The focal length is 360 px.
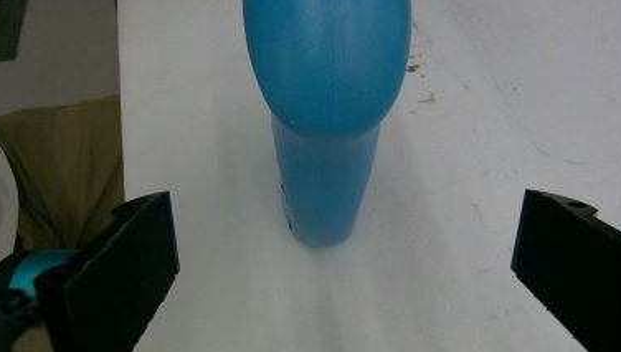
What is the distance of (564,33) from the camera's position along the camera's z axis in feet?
1.04

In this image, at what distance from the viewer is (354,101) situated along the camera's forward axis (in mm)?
105

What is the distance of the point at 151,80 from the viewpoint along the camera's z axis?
11.88 inches

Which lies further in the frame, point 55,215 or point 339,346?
point 55,215

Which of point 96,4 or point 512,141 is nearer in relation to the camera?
point 512,141

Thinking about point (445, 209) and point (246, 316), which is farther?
point (445, 209)

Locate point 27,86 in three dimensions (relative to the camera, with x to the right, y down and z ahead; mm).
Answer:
(-878, -276, 1094)

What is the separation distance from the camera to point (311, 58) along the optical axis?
10.0 cm

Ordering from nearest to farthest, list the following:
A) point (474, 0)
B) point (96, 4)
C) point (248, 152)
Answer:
1. point (248, 152)
2. point (474, 0)
3. point (96, 4)

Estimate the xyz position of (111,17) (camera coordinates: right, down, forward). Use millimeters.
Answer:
(-680, -542, 1215)

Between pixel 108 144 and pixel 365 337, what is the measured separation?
0.37 m

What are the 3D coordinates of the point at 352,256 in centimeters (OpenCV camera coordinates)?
(2.8, 5.3, 23.6)

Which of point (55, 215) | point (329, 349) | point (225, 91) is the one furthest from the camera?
point (55, 215)

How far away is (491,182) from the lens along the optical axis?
258mm

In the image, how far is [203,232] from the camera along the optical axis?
244mm

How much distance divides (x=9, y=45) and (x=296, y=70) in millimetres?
1504

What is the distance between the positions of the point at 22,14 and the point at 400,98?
4.965 ft

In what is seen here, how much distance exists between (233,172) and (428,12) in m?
0.23

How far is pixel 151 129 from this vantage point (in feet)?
0.92

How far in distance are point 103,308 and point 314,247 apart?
0.18 m

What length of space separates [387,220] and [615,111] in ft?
0.68

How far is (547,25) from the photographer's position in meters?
0.32

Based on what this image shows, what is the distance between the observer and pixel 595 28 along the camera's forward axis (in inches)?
12.62
